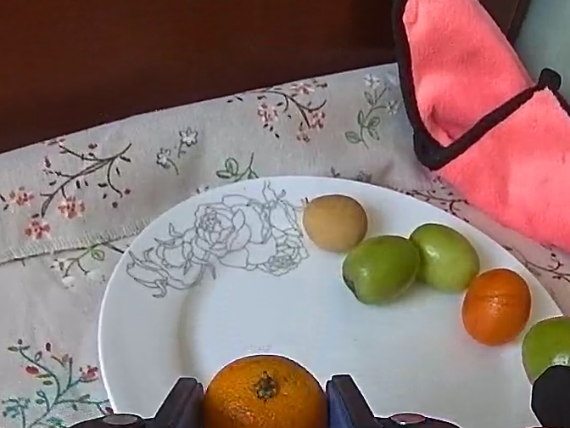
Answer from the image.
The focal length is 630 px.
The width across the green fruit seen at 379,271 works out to 3 centimeters.
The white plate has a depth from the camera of 27 centimeters.
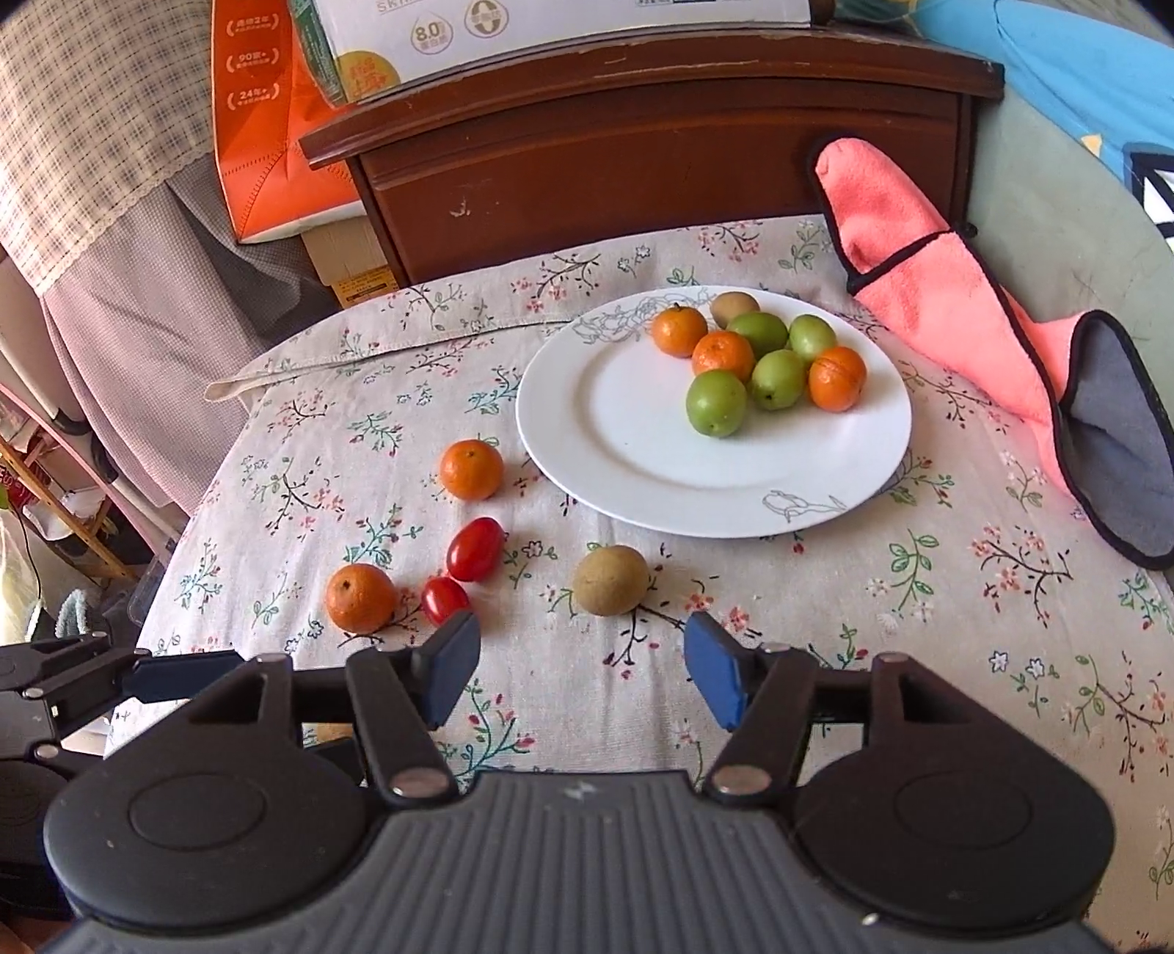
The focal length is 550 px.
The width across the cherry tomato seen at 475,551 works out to 2 centimeters.
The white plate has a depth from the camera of 27 centimeters.
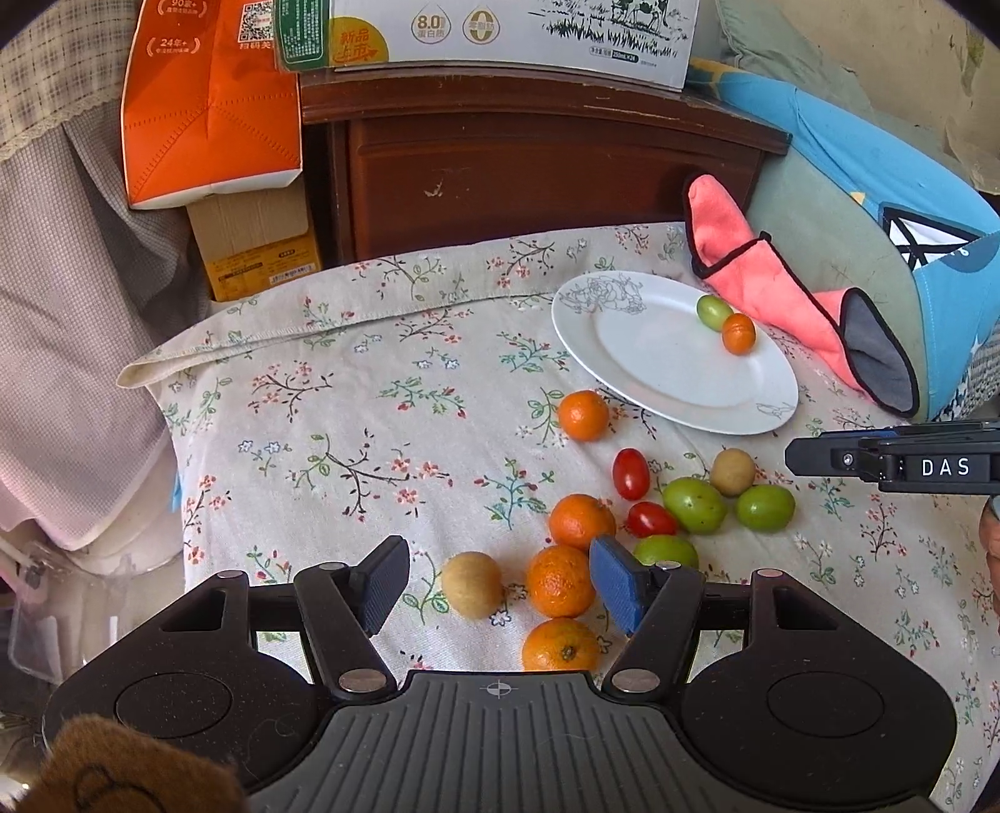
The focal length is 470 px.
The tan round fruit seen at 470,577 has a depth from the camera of 19 centimeters.
